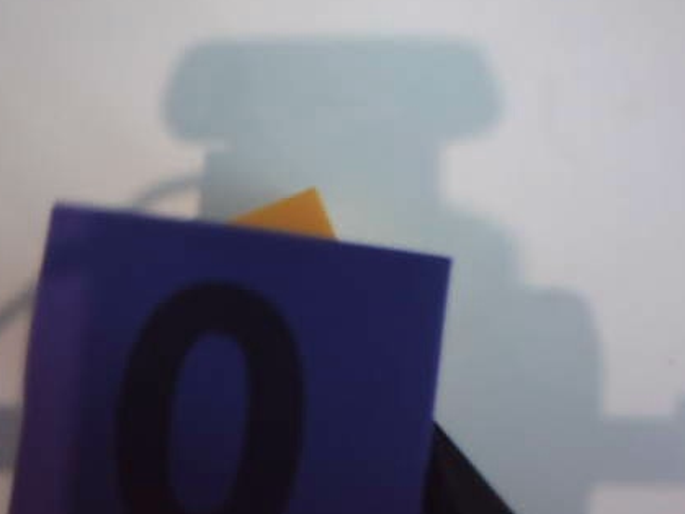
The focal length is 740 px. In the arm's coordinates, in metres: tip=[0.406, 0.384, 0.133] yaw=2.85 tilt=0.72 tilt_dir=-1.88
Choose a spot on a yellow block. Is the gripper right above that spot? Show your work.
Yellow block: at (298, 215)
Where the gripper would land: (203, 446)
Gap right in the picture ~ 0.014 m
Gap up in the picture ~ 0.034 m
Picture right, in the arm's axes = (cos(yaw), sin(yaw)) = (cos(2.85), sin(2.85)) = (-0.958, 0.287)
Picture up, in the arm's axes = (-sin(yaw), cos(yaw)) = (-0.287, -0.958)
Move = gap right * picture right + gap up * picture up = 0.014 * (-0.958, 0.287) + 0.034 * (-0.287, -0.958) = (-0.023, -0.029) m
Goal = tip + move = (0.406, 0.384) + (-0.023, -0.029) = (0.383, 0.355) m
Length of the move = sqrt((-0.023)**2 + (-0.029)**2) = 0.037 m
Lined up (within 0.02 m)? 0.037 >= 0.02, so no
